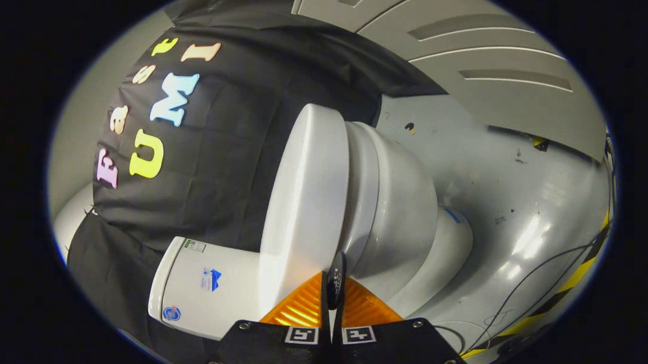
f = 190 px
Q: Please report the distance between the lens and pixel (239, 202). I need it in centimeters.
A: 100.6 cm
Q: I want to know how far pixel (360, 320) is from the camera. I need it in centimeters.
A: 7.2 cm
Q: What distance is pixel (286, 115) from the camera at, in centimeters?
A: 93.2 cm
